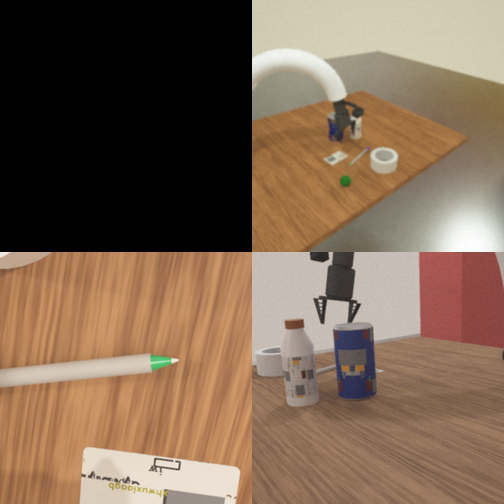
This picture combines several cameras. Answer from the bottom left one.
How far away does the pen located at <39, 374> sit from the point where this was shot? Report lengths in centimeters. About 23.9 cm
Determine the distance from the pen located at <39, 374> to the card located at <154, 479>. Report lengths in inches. About 3.4 in
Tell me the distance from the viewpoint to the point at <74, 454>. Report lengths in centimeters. About 25.8 cm
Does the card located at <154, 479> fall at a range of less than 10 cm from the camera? No
